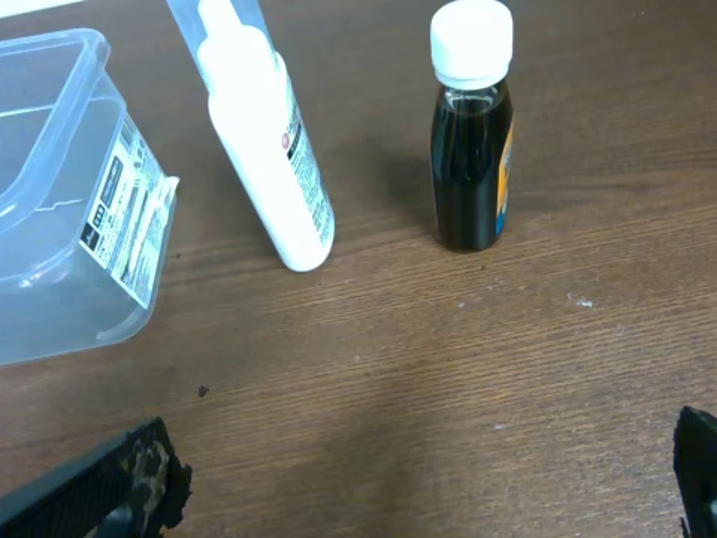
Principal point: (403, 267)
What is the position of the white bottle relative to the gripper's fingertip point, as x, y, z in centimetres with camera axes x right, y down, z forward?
(-5.7, -9.6, 8.8)
